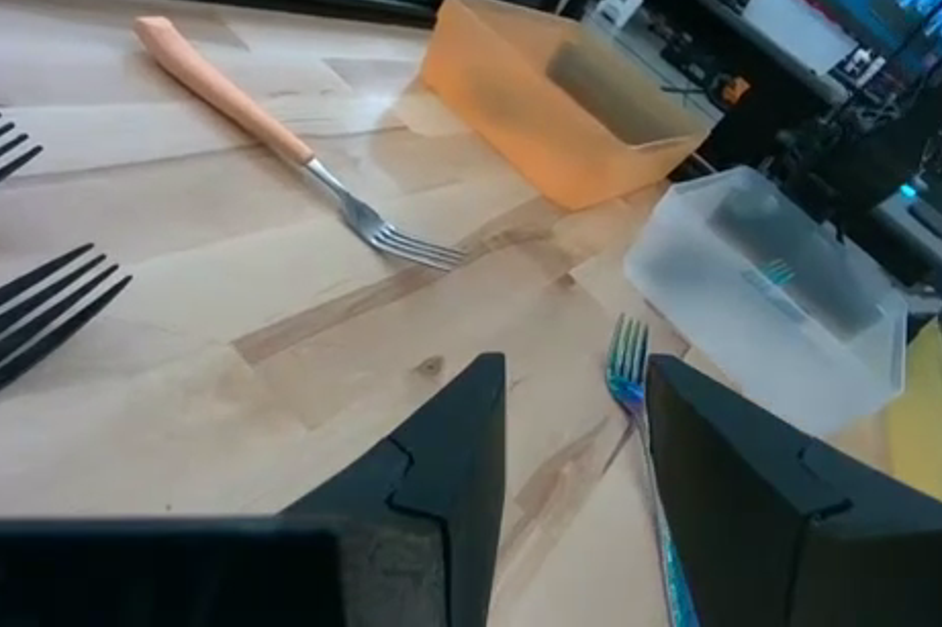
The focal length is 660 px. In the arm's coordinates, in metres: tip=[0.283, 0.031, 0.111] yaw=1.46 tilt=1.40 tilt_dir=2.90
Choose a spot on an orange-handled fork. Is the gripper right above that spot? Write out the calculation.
Orange-handled fork: at (178, 58)
Spot straight below the gripper: below the image
Offset right in the image ≈ -0.140 m
Offset up in the image ≈ 0.247 m
Image right, in the arm's axes = (cos(yaw), sin(yaw)) = (cos(1.46), sin(1.46)) = (0.111, 0.994)
Image up, in the arm's axes = (-sin(yaw), cos(yaw)) = (-0.994, 0.111)
Move = offset right × image right + offset up × image up = -0.140 × (0.111, 0.994) + 0.247 × (-0.994, 0.111) = (-0.261, -0.112) m
New position = tip + move = (0.283, 0.031) + (-0.261, -0.112) = (0.022, -0.081) m
Length of the move = √((-0.261)² + (-0.112)²) = 0.284 m
Lined up (within 0.02 m)? 0.284 ≥ 0.02, so no
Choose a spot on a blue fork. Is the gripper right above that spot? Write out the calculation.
Blue fork: at (628, 348)
Spot straight below the gripper: below the image
Offset right in the image ≈ 0.141 m
Offset up in the image ≈ 0.217 m
Image right, in the arm's axes = (cos(yaw), sin(yaw)) = (cos(1.46), sin(1.46)) = (0.111, 0.994)
Image up, in the arm's axes = (-sin(yaw), cos(yaw)) = (-0.994, 0.111)
Move = offset right × image right + offset up × image up = 0.141 × (0.111, 0.994) + 0.217 × (-0.994, 0.111) = (-0.200, 0.164) m
New position = tip + move = (0.283, 0.031) + (-0.200, 0.164) = (0.083, 0.195) m
Length of the move = √((-0.200)² + 0.164²) = 0.259 m
Lined up (within 0.02 m)? 0.259 ≥ 0.02, so no
